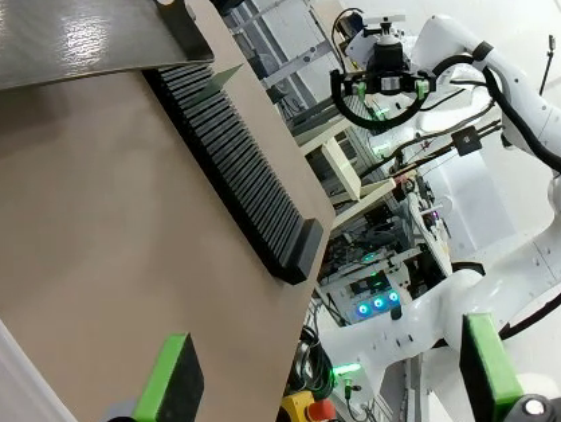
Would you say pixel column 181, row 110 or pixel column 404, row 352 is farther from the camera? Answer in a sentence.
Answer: Pixel column 404, row 352 lies farther out.
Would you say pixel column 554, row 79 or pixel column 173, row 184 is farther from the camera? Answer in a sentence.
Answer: Pixel column 554, row 79 lies farther out.
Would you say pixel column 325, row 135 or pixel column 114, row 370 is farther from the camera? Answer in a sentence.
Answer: Pixel column 325, row 135 lies farther out.
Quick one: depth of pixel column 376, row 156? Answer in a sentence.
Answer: Pixel column 376, row 156 sits about 2521 mm away.
